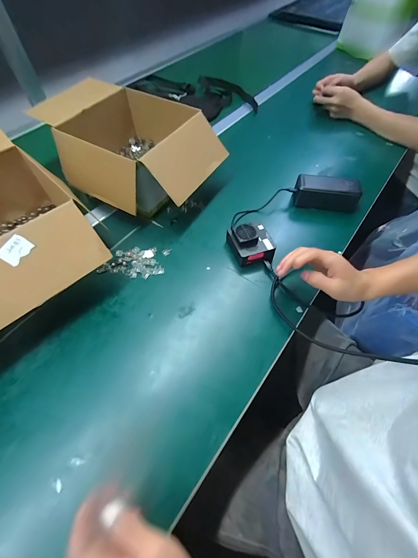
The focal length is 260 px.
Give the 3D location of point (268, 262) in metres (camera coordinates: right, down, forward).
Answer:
(0.112, -0.031, 0.488)

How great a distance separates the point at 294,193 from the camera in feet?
1.871

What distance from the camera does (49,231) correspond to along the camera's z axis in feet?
1.244

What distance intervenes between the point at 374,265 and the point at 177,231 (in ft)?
1.739

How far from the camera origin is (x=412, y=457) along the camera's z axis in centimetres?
22.6

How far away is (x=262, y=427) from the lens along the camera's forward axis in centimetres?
54.2

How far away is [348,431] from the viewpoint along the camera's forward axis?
0.346m

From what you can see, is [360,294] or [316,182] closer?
[360,294]

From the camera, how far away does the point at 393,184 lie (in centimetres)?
87.8

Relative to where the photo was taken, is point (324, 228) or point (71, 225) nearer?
point (71, 225)

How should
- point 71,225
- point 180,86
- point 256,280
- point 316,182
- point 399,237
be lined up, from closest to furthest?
point 71,225 → point 256,280 → point 316,182 → point 399,237 → point 180,86

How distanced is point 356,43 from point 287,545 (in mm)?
1686

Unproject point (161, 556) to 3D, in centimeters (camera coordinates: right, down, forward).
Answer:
(-4.2, 24.4, 22.8)

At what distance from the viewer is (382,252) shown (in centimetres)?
66.2

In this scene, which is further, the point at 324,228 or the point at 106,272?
the point at 324,228

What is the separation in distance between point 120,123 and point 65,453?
690mm

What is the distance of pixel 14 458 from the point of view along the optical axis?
328 mm

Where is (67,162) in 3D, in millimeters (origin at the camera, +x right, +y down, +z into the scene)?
(-288, -238, 527)

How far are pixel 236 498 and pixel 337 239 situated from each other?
1.757 ft

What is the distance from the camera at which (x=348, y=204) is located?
55.6cm

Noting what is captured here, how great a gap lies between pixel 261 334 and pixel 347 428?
0.564 ft

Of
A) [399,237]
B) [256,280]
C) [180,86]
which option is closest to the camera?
[256,280]

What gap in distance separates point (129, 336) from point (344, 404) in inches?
13.87
